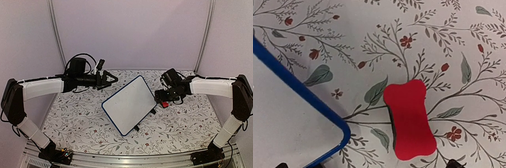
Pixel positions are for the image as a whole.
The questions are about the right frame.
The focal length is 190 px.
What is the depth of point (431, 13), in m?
0.19
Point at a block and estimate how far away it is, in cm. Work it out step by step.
Position in the image: (409, 119)
Edge pixels: (392, 123), (427, 116)
Span in pixels = sqrt((427 - 392)**2 + (123 - 116)**2) = 36 px
Physical span ~ 3.1 cm
Distance from the camera = focal length * physical span / span in pixels = 190 * 3.1 / 36 = 16.4 cm
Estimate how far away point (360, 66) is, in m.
0.19
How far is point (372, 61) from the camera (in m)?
0.19
